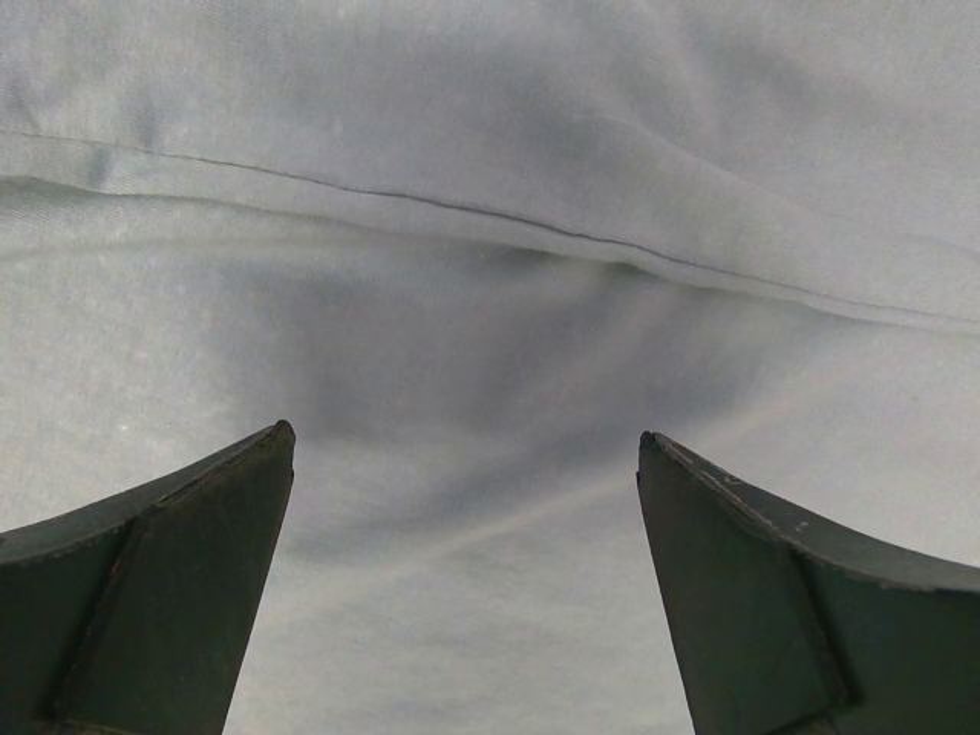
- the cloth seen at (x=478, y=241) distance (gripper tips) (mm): 54
